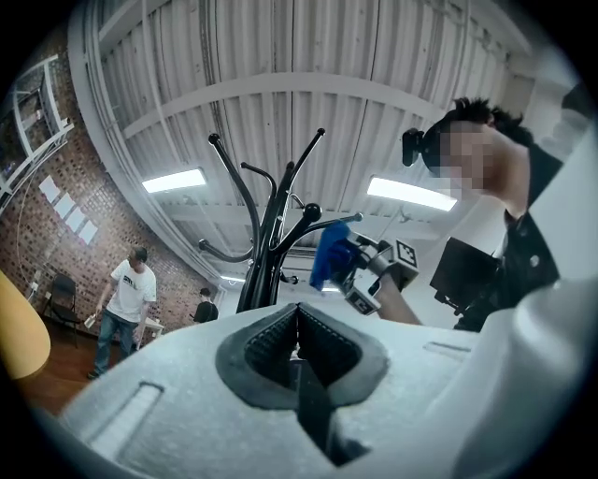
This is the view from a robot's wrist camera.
distance between the rack near <266, 257> and pixel <300, 287>	474 cm.
distance between pixel <319, 116> and pixel <359, 140>	53 cm.
distance between pixel <270, 112> and pixel <399, 233>	254 cm.
distance between pixel <226, 213> and pixel <367, 126>	241 cm.
